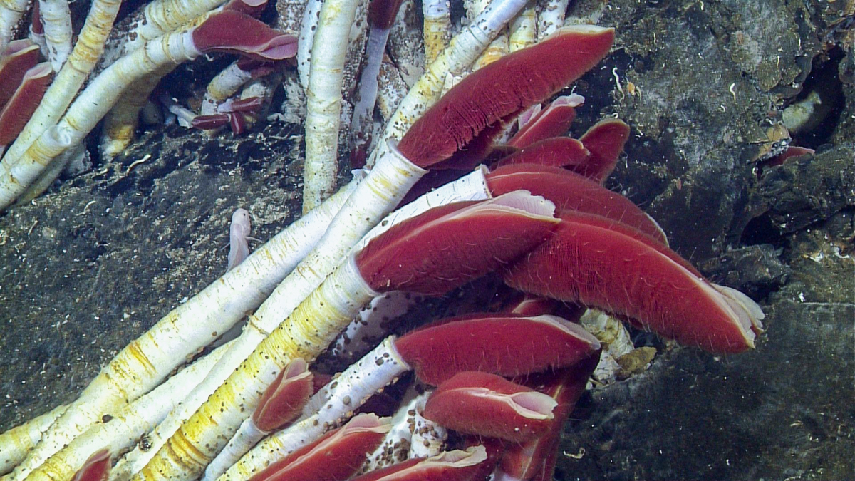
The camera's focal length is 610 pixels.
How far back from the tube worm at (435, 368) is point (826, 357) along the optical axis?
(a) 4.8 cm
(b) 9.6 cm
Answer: b
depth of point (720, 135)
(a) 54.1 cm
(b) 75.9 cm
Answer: b
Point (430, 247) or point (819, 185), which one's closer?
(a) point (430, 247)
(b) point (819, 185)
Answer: a
